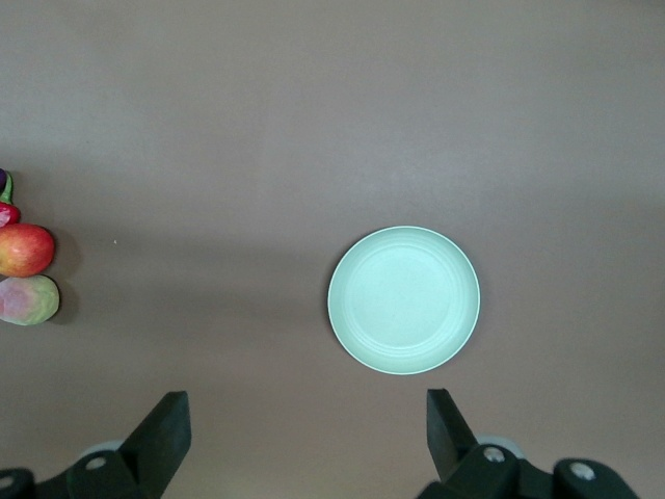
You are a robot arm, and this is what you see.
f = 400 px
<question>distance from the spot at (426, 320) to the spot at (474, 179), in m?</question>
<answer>0.223 metres</answer>
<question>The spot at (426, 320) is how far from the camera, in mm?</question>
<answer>612 millimetres</answer>
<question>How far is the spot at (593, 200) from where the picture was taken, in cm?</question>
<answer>59.5 centimetres</answer>
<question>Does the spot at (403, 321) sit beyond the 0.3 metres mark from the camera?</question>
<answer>Yes</answer>
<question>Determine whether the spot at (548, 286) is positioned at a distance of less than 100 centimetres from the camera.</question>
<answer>Yes</answer>
